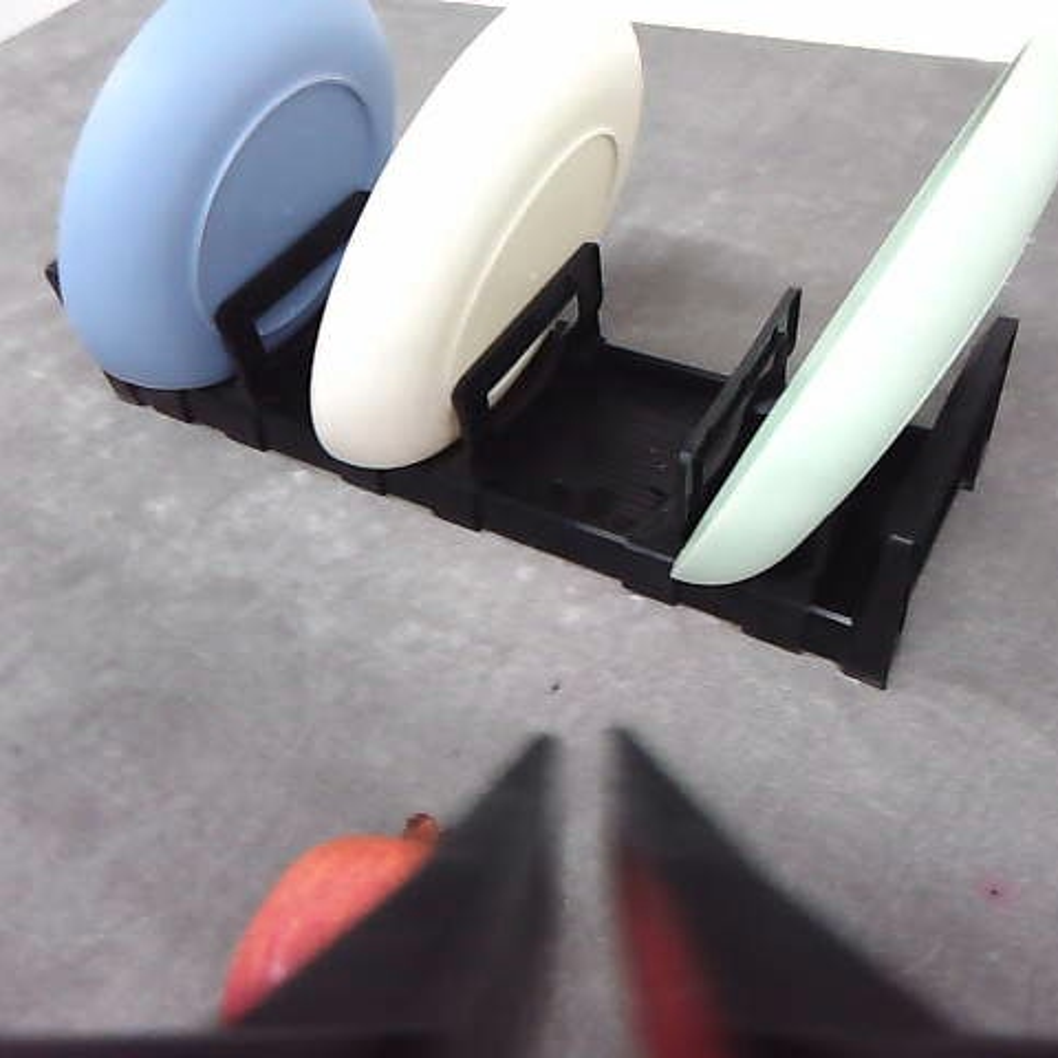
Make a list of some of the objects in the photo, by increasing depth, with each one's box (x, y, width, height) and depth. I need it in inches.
1. cream plate: [311, 0, 330, 469]; 12.4 in
2. blue plate: [57, 0, 338, 388]; 14.6 in
3. black dish rack: [108, 192, 910, 496]; 17.5 in

